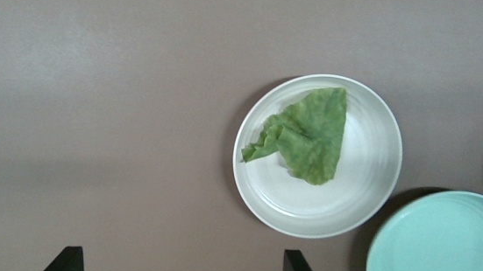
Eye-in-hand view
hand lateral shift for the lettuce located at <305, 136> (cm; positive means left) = -12.7
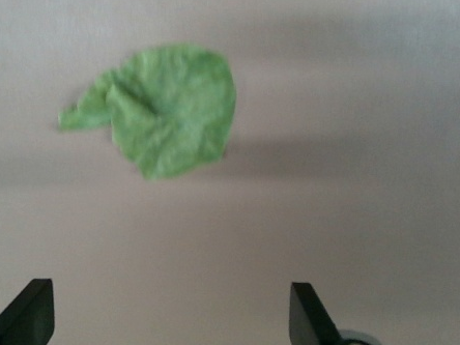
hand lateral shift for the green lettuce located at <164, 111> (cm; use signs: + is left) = 1.7
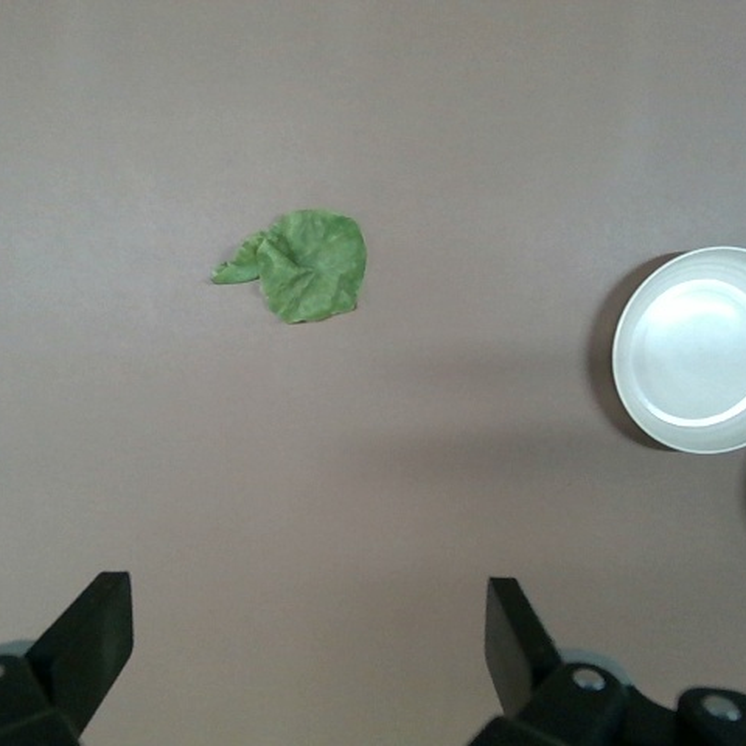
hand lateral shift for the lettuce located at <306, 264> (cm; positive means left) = 2.9
